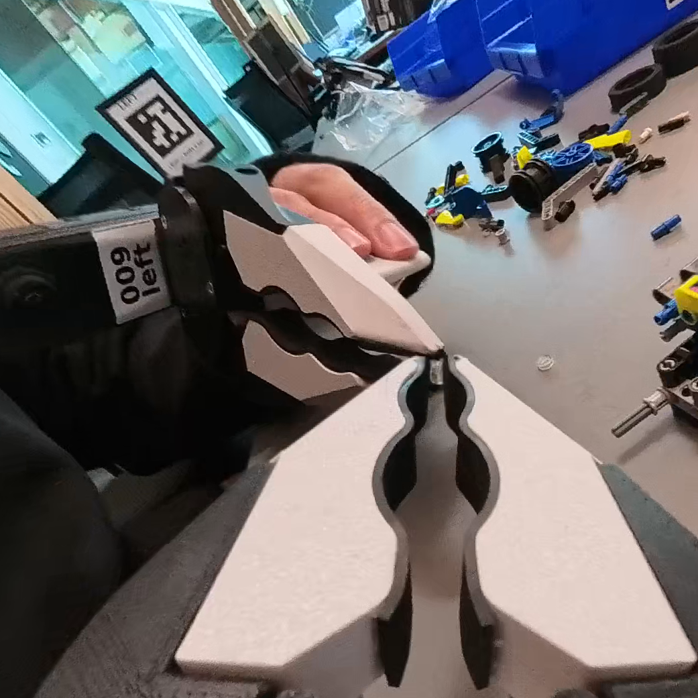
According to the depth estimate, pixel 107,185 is 51.3 inches from the camera.
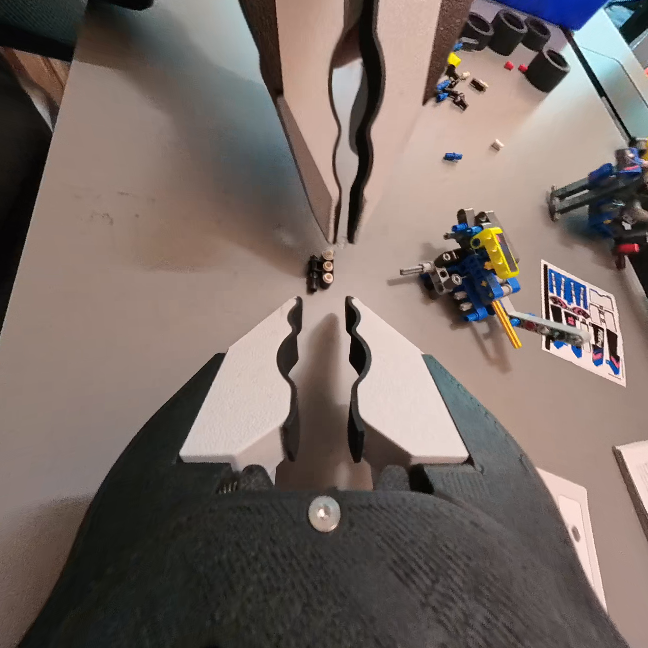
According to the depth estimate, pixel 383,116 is 4.6 inches from the camera.
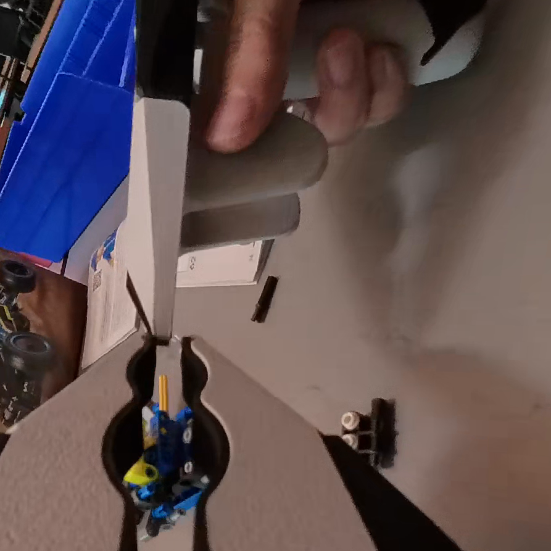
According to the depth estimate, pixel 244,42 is 6.3 inches from the camera.
